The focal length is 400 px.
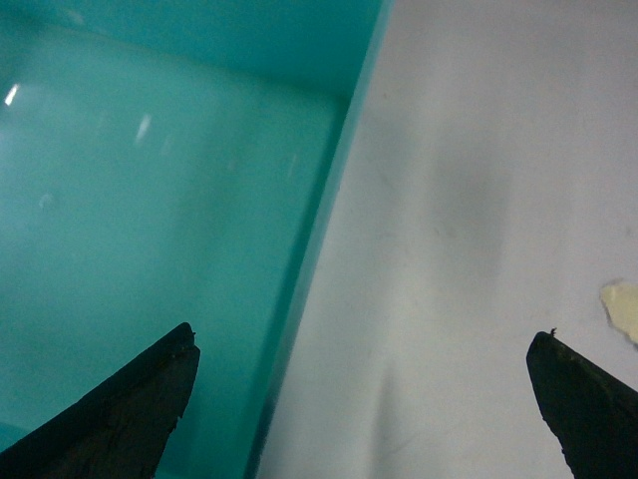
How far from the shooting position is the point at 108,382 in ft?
0.250

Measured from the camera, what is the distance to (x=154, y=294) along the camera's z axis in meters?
0.212

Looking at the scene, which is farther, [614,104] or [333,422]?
[614,104]

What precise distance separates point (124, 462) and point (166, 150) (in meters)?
0.198

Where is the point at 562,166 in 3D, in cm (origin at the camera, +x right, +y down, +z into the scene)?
(14.0, -4.8, 23.6)

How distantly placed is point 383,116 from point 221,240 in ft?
0.397

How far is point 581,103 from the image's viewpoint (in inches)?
9.82

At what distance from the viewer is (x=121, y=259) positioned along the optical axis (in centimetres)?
21.7

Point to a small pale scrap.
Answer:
(624, 305)

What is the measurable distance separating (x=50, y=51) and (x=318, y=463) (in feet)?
0.950

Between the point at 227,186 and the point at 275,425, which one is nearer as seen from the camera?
the point at 275,425

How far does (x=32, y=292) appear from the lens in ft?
0.693

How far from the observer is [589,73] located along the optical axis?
0.842 feet

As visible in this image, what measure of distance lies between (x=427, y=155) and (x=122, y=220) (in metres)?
0.178

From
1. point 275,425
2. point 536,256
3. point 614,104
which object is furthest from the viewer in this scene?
point 614,104

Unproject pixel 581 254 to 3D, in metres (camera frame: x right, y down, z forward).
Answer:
(0.141, 0.004, 0.220)

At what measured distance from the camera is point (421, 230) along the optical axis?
0.221 metres

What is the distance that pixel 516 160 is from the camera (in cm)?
23.6
